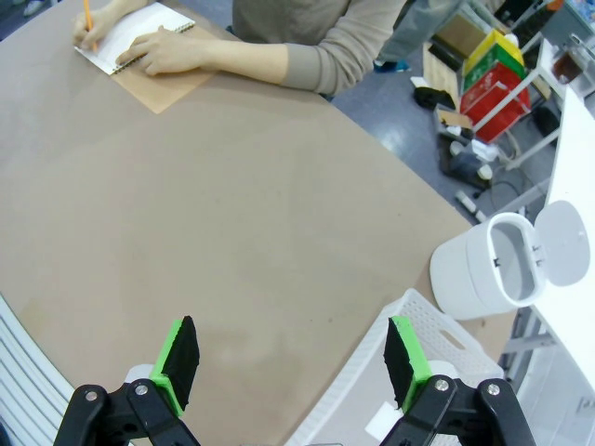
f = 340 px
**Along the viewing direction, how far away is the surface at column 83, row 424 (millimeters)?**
69

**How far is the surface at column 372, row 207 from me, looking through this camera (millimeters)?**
518

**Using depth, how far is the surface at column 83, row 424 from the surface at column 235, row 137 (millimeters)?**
475

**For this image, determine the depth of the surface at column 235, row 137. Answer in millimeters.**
500

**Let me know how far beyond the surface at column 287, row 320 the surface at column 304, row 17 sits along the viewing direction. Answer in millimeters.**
144

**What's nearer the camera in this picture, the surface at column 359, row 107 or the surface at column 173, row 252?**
surface at column 173, row 252

